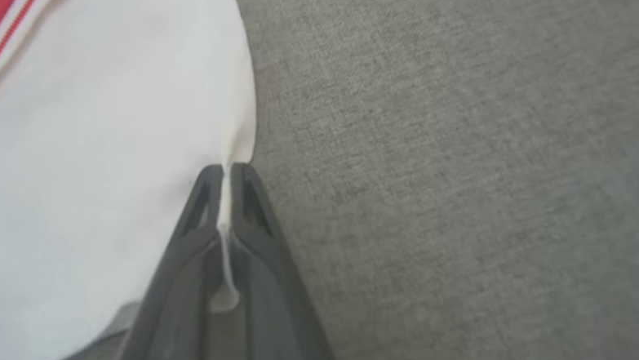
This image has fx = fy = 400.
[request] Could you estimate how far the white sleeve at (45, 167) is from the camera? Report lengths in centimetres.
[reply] roughly 10.3 centimeters
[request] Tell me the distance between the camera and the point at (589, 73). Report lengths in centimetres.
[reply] roughly 10.7 centimeters
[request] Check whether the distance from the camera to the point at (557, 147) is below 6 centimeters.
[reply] nope
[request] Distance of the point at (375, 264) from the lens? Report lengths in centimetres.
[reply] roughly 9.3 centimeters
